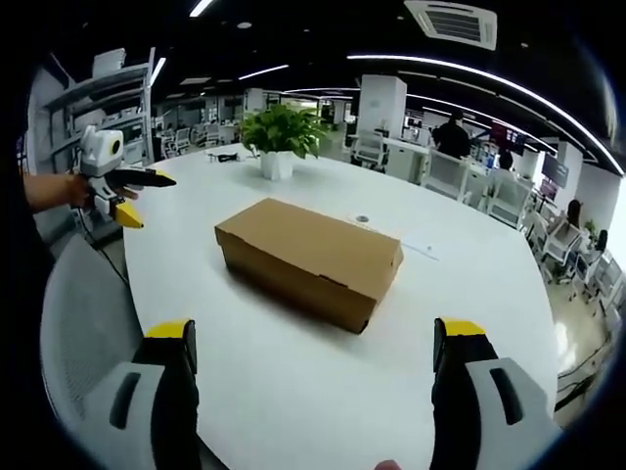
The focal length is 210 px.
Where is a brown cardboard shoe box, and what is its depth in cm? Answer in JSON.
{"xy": [334, 268], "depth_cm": 27.6}
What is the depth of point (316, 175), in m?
0.945
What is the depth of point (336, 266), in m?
0.280
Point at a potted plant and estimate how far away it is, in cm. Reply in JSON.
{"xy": [284, 132], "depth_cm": 73.4}
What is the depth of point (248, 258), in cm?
33.4
